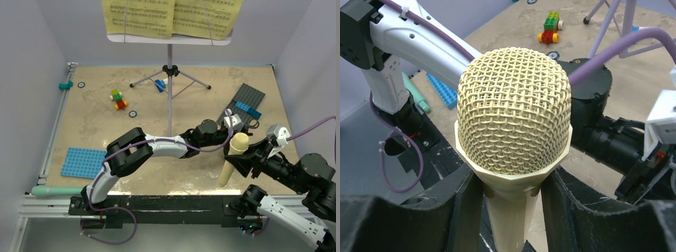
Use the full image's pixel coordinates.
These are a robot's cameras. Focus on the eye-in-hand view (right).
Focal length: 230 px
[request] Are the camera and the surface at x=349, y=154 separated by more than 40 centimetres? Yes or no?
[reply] Yes
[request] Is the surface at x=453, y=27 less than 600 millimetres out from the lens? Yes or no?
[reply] No
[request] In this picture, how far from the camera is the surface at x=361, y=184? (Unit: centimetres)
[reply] 59.6 centimetres
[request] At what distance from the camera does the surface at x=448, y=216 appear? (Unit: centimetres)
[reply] 6.7 centimetres
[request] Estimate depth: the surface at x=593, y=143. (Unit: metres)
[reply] 0.267 metres
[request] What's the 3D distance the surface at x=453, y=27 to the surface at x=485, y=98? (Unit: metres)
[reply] 0.900 metres
